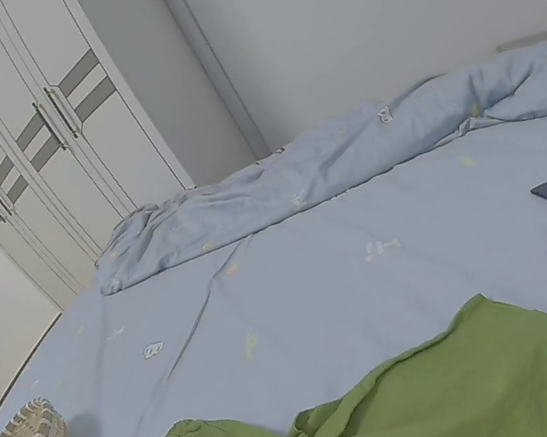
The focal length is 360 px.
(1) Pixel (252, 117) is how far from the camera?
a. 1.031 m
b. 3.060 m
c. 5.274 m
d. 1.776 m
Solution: d. 1.776 m
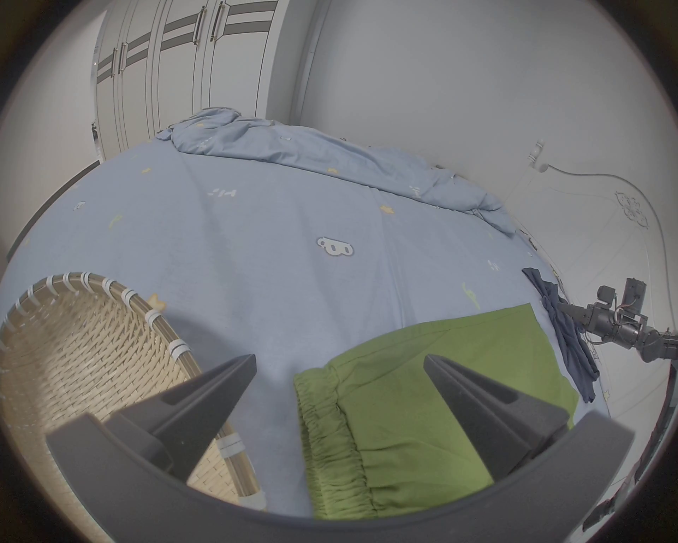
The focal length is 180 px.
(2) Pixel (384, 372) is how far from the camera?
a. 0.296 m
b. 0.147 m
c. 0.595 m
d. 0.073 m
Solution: b. 0.147 m
